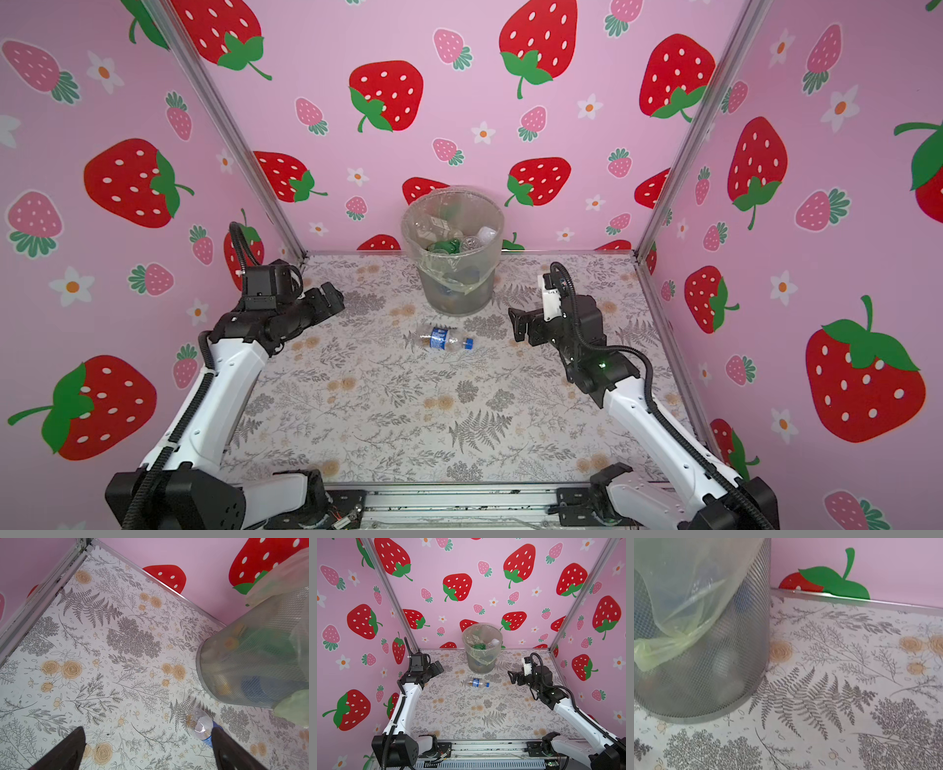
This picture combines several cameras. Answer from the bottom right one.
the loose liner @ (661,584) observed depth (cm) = 20.6
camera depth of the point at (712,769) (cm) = 35.5
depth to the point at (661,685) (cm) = 33.0
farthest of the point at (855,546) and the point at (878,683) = point at (855,546)
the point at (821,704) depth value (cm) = 41.6
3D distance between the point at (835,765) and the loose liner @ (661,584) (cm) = 26.3
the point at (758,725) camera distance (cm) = 39.3
